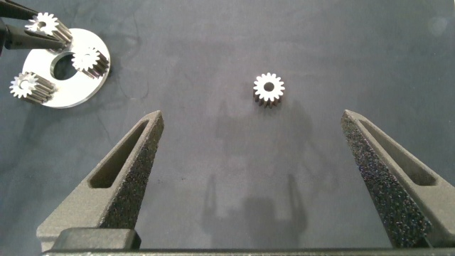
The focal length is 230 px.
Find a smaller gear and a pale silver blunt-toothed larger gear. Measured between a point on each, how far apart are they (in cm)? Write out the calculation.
Smaller gear: pixel (269, 88), depth ~ 32.3 cm
Pale silver blunt-toothed larger gear: pixel (32, 88), depth ~ 32.0 cm
Offset in the image plane ~ 33.1 cm
Depth offset = 32.3 - 32.0 = 0.3 cm
Total distance = sqrt(offset in the image plane**2 + depth offset**2) = sqrt(33.1**2 + 0.3**2) = 33.1 cm
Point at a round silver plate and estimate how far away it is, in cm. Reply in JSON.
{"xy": [76, 88], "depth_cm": 35.0}
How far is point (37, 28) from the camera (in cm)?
33.0
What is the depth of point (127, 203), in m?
0.08
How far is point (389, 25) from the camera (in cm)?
35.7
